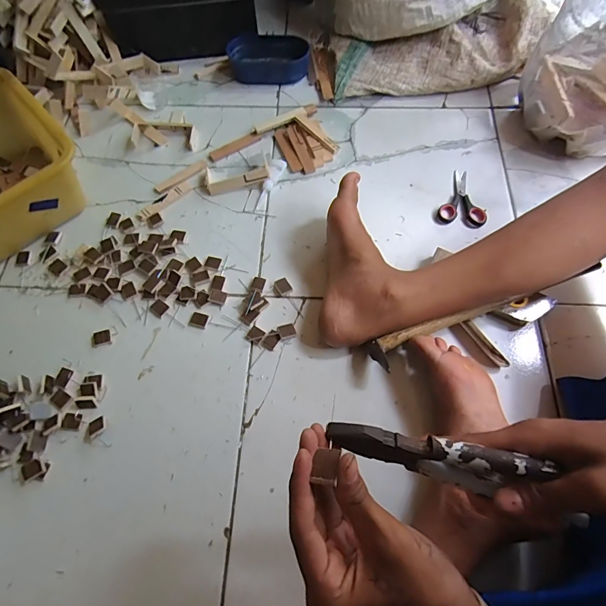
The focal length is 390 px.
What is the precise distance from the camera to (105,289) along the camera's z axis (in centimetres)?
55.8

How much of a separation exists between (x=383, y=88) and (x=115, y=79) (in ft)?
1.639

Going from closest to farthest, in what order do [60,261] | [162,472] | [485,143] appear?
[162,472] → [60,261] → [485,143]

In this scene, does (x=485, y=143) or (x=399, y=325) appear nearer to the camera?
(x=399, y=325)

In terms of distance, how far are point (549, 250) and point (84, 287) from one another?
24.73 inches

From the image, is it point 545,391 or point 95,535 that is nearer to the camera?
point 95,535

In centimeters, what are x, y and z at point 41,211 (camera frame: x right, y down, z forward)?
(-38.4, -13.4, 56.9)

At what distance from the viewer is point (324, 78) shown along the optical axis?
734mm

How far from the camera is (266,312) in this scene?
0.554 metres

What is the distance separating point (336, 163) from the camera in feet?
2.203

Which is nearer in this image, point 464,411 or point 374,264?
point 464,411

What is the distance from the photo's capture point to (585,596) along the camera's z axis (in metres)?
0.321

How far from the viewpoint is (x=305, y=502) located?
0.244 metres

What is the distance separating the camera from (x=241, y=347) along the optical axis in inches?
21.11

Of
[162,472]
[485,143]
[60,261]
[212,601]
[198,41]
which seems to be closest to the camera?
[212,601]

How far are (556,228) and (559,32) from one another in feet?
1.183

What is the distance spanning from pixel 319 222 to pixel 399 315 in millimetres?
218

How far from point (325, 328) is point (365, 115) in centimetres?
44.7

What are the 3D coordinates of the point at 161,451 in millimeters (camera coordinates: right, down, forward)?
(-175, 183, 477)

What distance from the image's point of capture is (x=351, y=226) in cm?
52.1

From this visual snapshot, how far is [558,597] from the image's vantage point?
331 millimetres

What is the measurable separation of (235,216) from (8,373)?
15.15 inches

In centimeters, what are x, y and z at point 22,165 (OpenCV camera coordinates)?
(-48.8, -24.0, 67.3)
